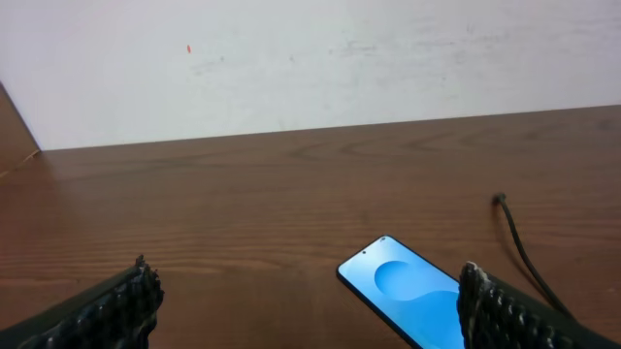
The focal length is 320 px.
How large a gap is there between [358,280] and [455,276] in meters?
0.09

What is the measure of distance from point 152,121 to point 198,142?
0.316 feet

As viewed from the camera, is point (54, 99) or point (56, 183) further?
point (54, 99)

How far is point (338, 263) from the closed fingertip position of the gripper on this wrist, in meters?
0.23

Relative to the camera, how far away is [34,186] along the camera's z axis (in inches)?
19.81

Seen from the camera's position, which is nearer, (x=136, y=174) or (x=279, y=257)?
(x=279, y=257)

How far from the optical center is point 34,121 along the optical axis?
0.59 metres

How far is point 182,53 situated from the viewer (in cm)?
53.9

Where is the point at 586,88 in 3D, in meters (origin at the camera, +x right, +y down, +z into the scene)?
(0.519, -0.164, 0.592)

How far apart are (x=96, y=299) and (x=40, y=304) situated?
12.92 inches

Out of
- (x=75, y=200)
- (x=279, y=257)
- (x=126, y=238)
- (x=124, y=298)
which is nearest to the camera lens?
(x=124, y=298)

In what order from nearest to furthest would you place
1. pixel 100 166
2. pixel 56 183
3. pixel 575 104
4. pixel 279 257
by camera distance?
pixel 279 257, pixel 56 183, pixel 100 166, pixel 575 104

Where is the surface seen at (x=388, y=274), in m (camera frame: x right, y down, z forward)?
(0.070, 0.093, 0.292)

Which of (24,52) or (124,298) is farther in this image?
(24,52)

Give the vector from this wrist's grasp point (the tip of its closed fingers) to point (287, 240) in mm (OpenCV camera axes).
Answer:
(-27, 40, 256)

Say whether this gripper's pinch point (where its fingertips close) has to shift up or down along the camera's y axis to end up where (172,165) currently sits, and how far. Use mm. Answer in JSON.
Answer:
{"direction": "up", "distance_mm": 50}

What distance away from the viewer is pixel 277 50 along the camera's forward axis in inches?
21.35

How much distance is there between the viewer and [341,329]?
257 millimetres

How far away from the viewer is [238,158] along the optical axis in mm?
532

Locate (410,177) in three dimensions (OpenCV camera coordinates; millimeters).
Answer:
(137, 4, 442)

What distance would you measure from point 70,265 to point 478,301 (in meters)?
0.41

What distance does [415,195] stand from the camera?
15.95 inches

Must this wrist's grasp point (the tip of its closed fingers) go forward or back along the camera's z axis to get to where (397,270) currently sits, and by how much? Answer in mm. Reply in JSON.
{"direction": "forward", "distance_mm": 200}

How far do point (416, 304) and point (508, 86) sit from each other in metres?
0.51

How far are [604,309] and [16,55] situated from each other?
85.3cm

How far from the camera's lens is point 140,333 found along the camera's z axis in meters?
0.08

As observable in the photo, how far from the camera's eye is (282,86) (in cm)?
57.3
